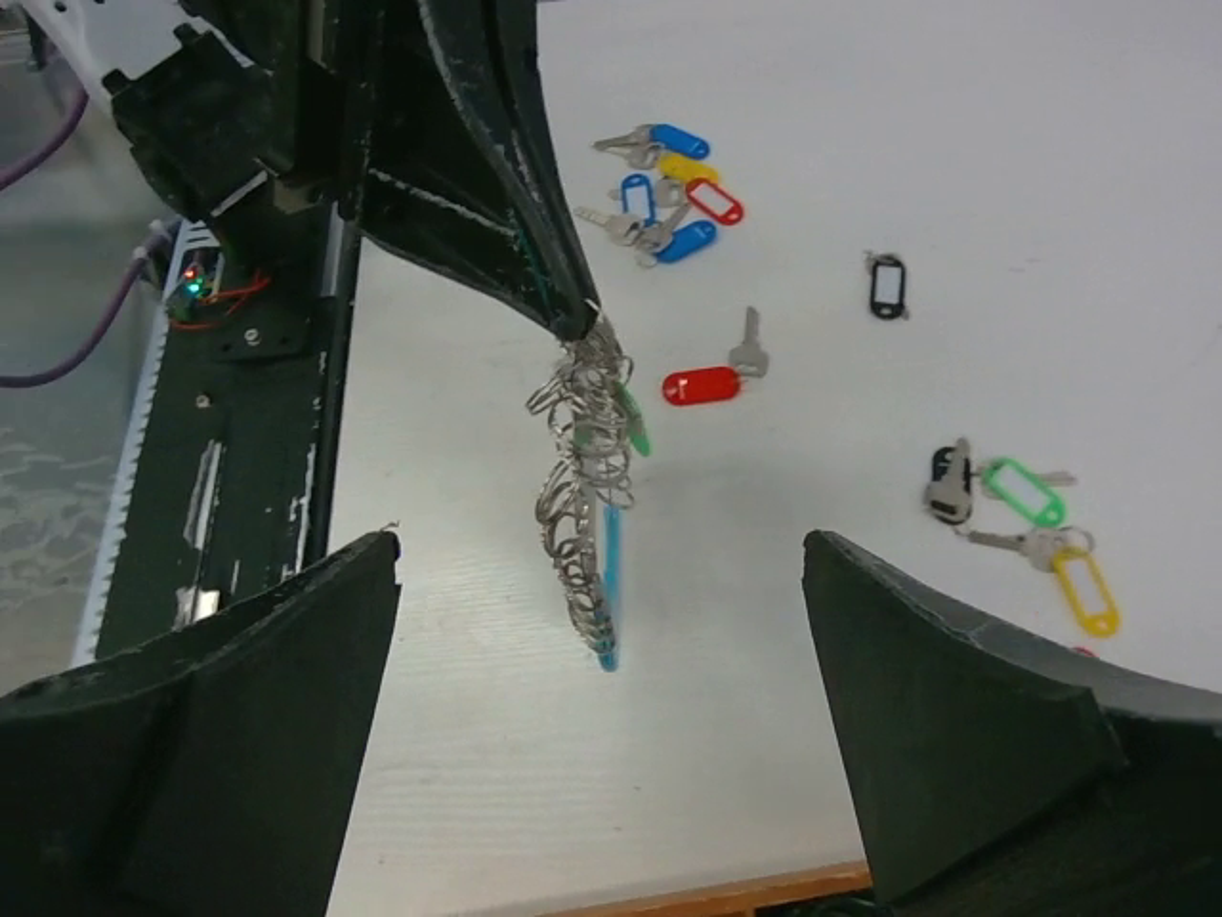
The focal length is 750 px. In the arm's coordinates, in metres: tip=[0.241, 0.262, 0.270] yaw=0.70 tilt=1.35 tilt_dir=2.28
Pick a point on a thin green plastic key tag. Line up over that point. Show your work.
Thin green plastic key tag: at (1003, 476)
Spot straight below the gripper: (630, 717)
Error right in the image: about 0.214 m
Error up in the image: about 0.126 m
Image right, in the arm's axes = (cos(yaw), sin(yaw)) = (cos(0.70), sin(0.70)) = (0.765, 0.644)
Image up, in the arm's axes = (-sin(yaw), cos(yaw)) = (-0.644, 0.765)
Move = error right * image right + error up * image up = 0.214 * (0.765, 0.644) + 0.126 * (-0.644, 0.765) = (0.083, 0.234) m
New position = tip + move = (0.241, 0.262) + (0.083, 0.234) = (0.324, 0.496) m
Length of the move = sqrt(0.083^2 + 0.234^2) = 0.248 m
Lined up before the move (within 0.02 m)? 0.248 >= 0.02, so no
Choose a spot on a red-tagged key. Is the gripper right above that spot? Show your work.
Red-tagged key: at (715, 383)
Spot straight below the gripper: (630, 717)
Error right in the image: about 0.056 m
Error up in the image: about 0.195 m
Image right, in the arm's axes = (cos(yaw), sin(yaw)) = (cos(0.70), sin(0.70)) = (0.765, 0.644)
Image up, in the arm's axes = (-sin(yaw), cos(yaw)) = (-0.644, 0.765)
Move = error right * image right + error up * image up = 0.056 * (0.765, 0.644) + 0.195 * (-0.644, 0.765) = (-0.083, 0.185) m
New position = tip + move = (0.241, 0.262) + (-0.083, 0.185) = (0.158, 0.447) m
Length of the move = sqrt((-0.083)^2 + 0.185^2) = 0.203 m
Lined up (within 0.02 m)? 0.203 >= 0.02, so no
